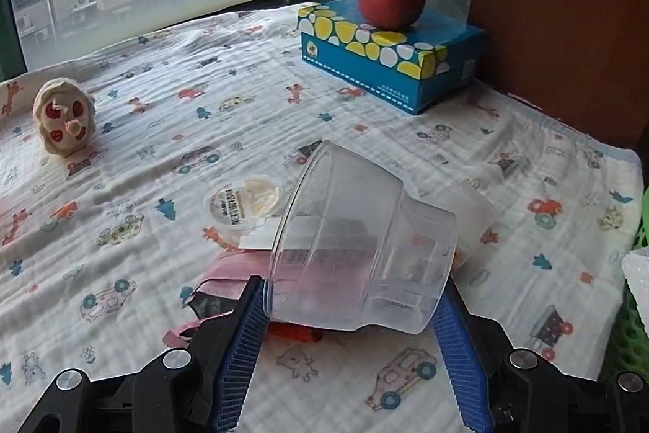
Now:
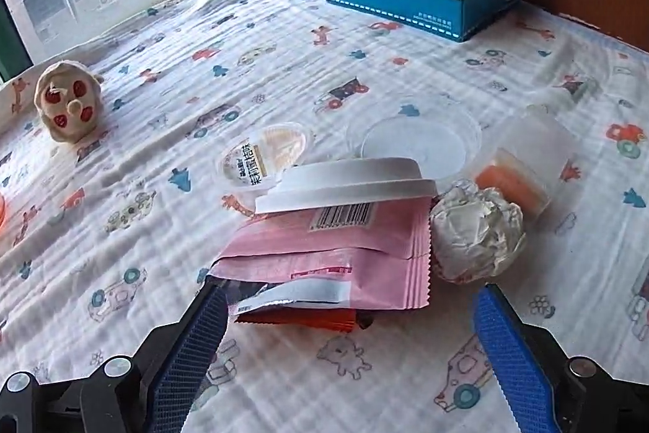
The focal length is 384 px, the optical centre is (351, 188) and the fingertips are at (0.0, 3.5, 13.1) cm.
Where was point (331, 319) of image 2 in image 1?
[294, 333]
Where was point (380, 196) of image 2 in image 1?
[338, 245]
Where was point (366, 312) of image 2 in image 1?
[319, 330]
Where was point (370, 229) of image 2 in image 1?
[328, 268]
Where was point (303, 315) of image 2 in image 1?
[273, 328]
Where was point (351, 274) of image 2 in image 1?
[312, 301]
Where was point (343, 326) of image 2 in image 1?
[301, 339]
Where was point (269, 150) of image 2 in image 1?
[248, 197]
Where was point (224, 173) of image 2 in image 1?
[209, 210]
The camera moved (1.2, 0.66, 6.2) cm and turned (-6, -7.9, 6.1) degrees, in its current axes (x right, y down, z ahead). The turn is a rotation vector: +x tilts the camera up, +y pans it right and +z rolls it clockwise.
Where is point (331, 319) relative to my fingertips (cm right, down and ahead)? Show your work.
Same point in image 1: (294, 333)
Lens distortion: too large to triangulate
Depth ≈ 16.0 cm
Right of the camera ≈ -0.9 cm
Down from the camera ≈ 5.7 cm
Offset = (right, down, depth) - fingertips = (-0.9, 5.7, 16.0) - (0.0, 3.5, 13.1) = (-0.9, 2.2, 2.9) cm
If I closed now, would that point be between the fingertips? no
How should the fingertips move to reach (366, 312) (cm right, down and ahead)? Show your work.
Same point in image 1: (319, 330)
Lens distortion: too large to triangulate
Depth ≈ 17.2 cm
Right of the camera ≈ 0.7 cm
Down from the camera ≈ 5.8 cm
Offset = (right, down, depth) - fingertips = (0.7, 5.8, 17.2) - (0.0, 3.5, 13.1) = (0.7, 2.3, 4.1) cm
If I closed now, would that point be between the fingertips? no
